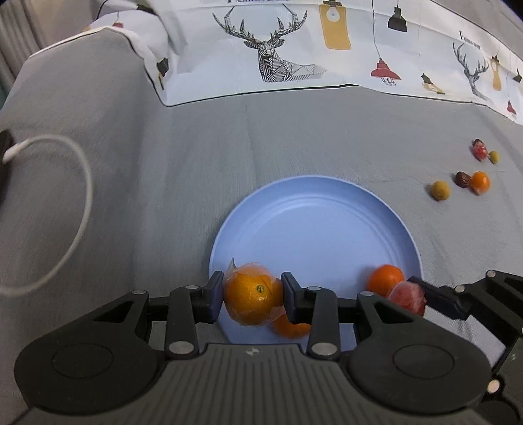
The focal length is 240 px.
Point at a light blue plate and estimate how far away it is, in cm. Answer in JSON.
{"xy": [314, 222], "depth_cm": 23.7}
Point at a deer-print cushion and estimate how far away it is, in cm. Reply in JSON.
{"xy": [294, 49], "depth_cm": 39.5}
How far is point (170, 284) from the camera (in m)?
0.216
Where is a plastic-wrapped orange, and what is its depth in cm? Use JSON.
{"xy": [252, 299], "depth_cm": 11.7}
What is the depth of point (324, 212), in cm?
24.1
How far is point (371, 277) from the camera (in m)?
0.196
